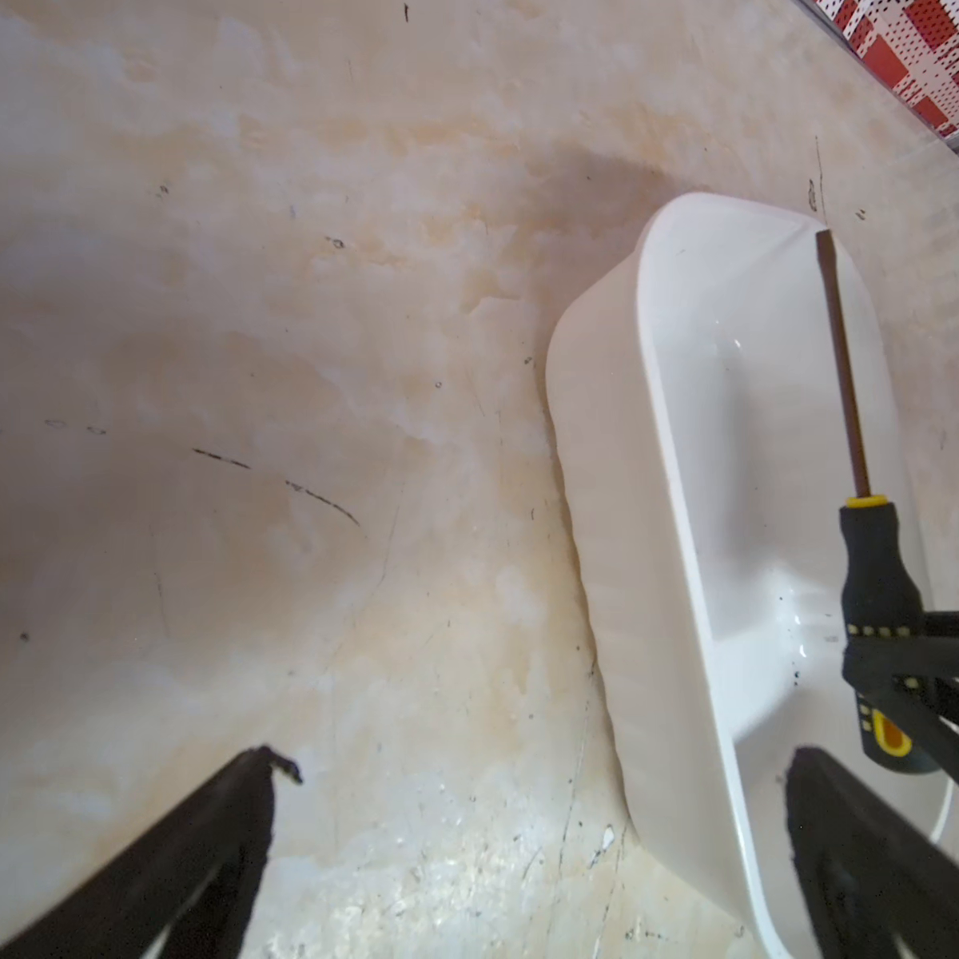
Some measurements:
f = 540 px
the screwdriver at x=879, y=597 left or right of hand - Right.
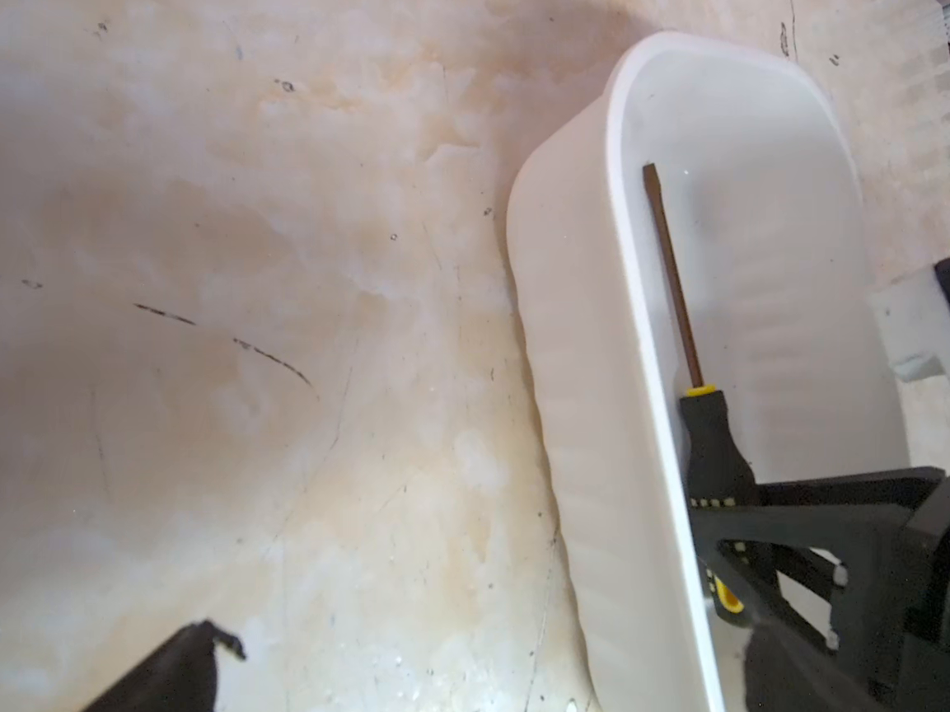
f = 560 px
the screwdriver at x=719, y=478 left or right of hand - Right.
